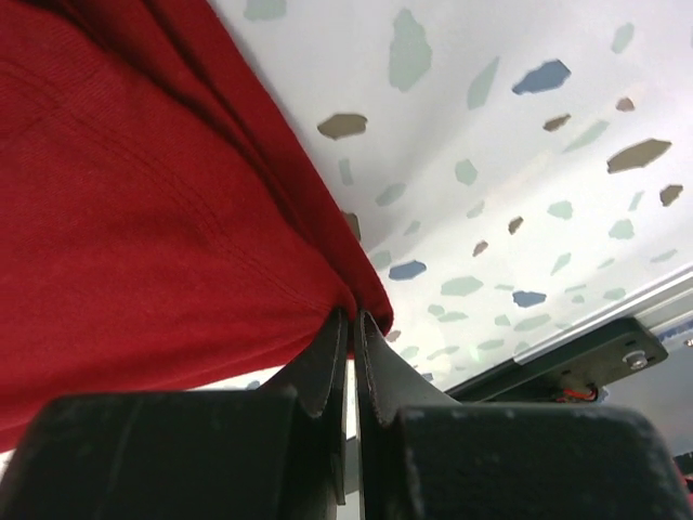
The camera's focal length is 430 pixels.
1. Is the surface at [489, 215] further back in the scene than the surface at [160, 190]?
Yes
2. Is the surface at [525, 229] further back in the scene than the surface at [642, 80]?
Yes
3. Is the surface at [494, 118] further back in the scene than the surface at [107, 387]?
No
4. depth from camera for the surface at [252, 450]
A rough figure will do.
Around 3 centimetres
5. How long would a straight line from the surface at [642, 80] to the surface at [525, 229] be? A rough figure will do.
Around 6 centimetres
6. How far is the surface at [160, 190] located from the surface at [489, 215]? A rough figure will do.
Around 11 centimetres
